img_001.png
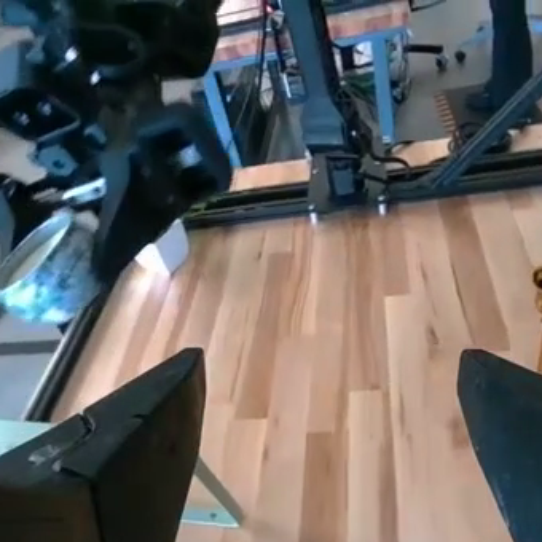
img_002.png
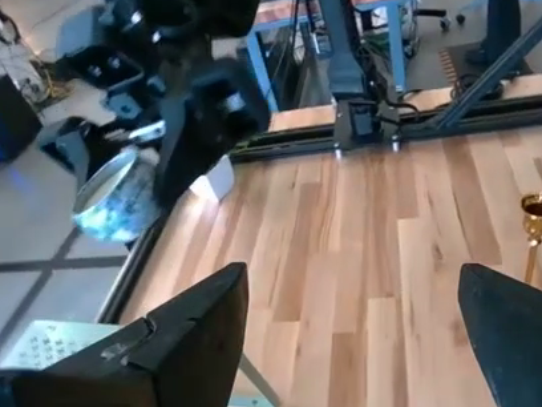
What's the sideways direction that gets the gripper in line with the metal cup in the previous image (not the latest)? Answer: Left
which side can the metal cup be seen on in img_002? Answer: Left
